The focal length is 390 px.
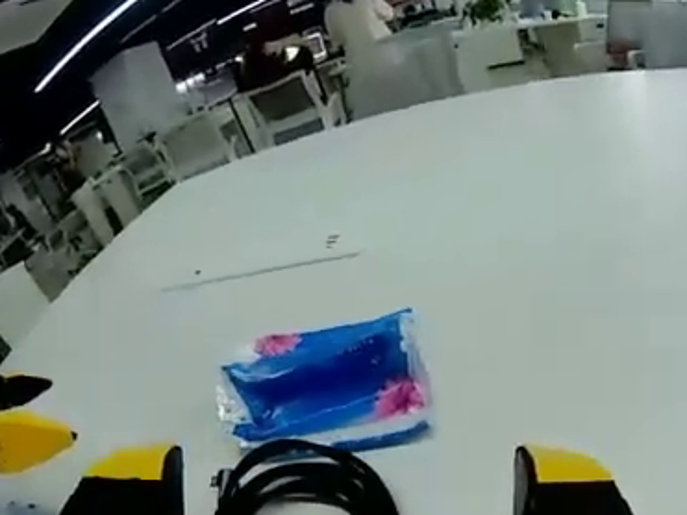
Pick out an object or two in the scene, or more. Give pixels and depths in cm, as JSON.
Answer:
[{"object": "tissue pack", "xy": [323, 378], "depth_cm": 24.4}]

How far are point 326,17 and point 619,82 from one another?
2.279 m

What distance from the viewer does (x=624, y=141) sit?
39.7 cm

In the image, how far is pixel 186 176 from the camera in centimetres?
267.4

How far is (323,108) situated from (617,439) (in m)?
2.588

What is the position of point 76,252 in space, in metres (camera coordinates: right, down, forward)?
(-3.168, -0.094, 3.881)

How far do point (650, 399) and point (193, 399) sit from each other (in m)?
0.330

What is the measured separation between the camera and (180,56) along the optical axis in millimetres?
3148

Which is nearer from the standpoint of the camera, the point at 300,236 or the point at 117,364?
the point at 117,364

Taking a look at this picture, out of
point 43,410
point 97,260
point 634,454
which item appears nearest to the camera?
point 634,454

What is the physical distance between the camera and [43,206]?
156.71 inches

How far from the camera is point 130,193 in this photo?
12.378ft

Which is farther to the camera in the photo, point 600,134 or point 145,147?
point 145,147

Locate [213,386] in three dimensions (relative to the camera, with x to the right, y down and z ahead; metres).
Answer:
(-0.108, 0.106, 0.300)

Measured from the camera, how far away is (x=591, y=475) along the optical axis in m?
0.073

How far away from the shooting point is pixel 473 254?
12.82 inches

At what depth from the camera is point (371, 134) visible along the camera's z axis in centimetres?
76.2

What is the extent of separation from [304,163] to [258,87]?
180.5 centimetres
